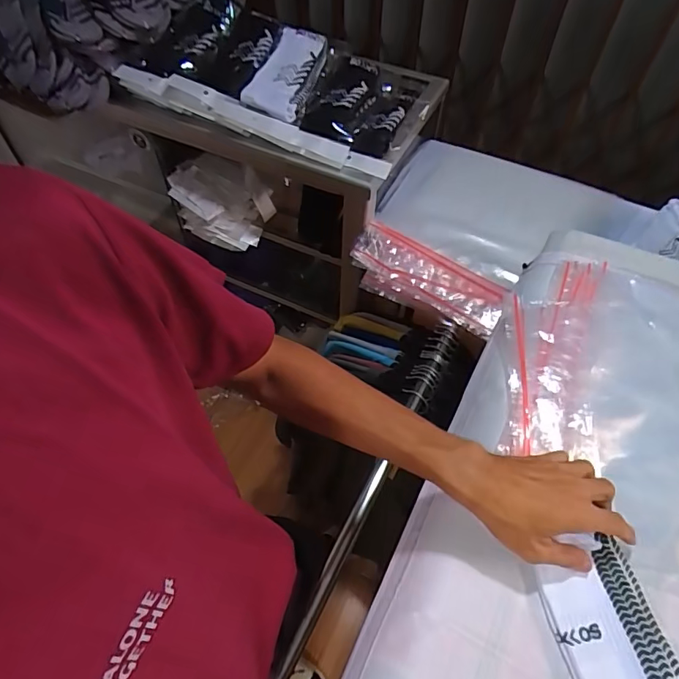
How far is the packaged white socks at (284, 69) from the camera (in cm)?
78.7
